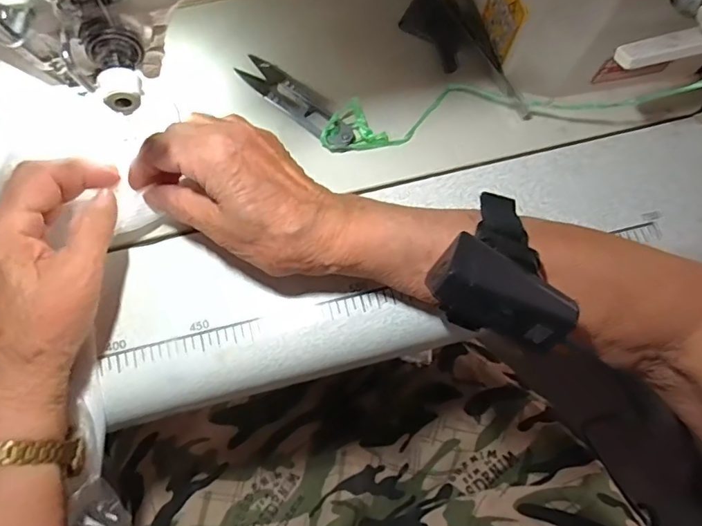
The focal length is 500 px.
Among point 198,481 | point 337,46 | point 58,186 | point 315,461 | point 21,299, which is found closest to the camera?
point 21,299

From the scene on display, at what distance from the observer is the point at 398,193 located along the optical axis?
0.339 meters

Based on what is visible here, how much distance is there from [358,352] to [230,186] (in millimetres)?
129

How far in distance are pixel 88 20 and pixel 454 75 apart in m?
0.229

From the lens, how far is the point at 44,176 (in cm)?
26.4

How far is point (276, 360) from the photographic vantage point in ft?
1.004

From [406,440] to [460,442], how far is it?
61 mm

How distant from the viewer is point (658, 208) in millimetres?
331

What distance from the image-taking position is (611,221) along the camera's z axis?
333mm

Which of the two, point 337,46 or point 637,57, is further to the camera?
point 337,46

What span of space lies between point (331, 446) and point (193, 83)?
1.233ft

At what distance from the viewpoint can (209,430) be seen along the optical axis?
0.494 meters

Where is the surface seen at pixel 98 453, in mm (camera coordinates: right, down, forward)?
(-150, 113, 296)

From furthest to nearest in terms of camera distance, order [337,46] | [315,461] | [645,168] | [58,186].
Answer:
[315,461] → [337,46] → [645,168] → [58,186]

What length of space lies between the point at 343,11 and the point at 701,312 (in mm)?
303

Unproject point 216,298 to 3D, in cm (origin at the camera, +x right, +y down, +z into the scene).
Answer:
(-8.3, 2.2, 31.1)

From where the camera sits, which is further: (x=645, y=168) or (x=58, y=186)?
(x=645, y=168)

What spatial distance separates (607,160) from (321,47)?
8.54 inches

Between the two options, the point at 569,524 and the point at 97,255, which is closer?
the point at 97,255

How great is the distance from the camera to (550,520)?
0.405m

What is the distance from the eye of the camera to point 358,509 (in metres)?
0.466

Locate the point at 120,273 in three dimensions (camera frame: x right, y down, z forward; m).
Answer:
(-0.145, 0.007, 0.315)

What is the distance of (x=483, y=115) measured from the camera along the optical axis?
1.151 ft
